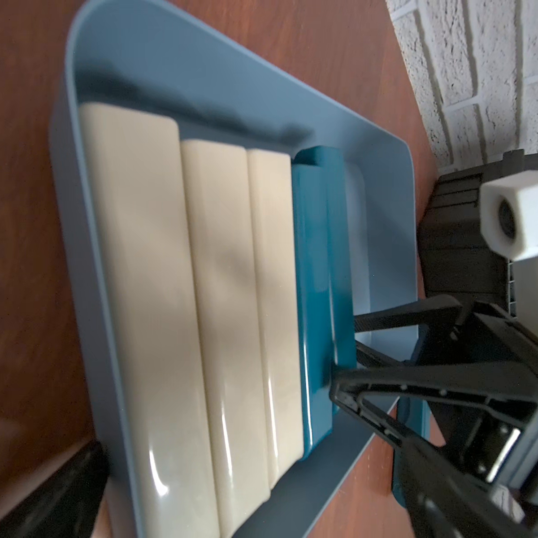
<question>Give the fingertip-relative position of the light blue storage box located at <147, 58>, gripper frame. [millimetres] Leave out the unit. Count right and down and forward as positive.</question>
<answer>-35, -102, 50</answer>
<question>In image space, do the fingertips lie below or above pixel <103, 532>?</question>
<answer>above</answer>
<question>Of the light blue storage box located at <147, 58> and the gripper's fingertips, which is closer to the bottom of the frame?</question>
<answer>the gripper's fingertips</answer>
